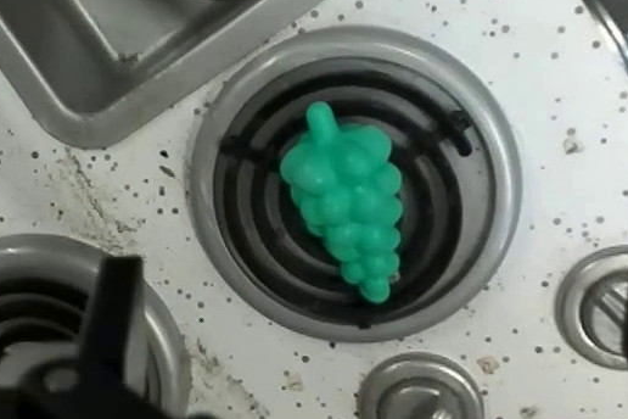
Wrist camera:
- narrower than 2 cm, the green toy? Write 1 for yes and 0 for no.
- 0
- From the image, estimate how long the green toy really is. No need to be exact.
- 8 cm.
- Tell me the distance between the sink at pixel x=235, y=29 and the stove at pixel x=560, y=82. No need to be exact.
- 13 cm.
- distance camera the stove
No need to be exact.
- 36 cm.
